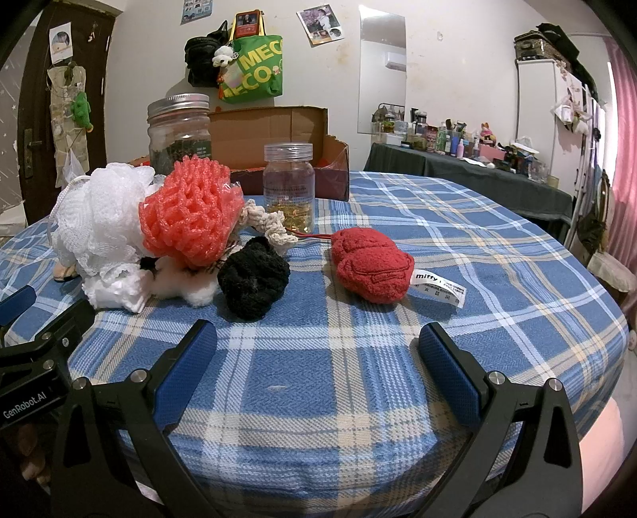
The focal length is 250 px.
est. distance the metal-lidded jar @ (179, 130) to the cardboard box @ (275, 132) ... 370 millimetres
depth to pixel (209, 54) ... 835 millimetres
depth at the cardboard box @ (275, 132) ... 479 millimetres
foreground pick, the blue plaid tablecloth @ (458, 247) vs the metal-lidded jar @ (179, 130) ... The metal-lidded jar
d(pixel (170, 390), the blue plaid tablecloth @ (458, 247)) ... 223 millimetres
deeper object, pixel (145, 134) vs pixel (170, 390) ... Pixel (145, 134)
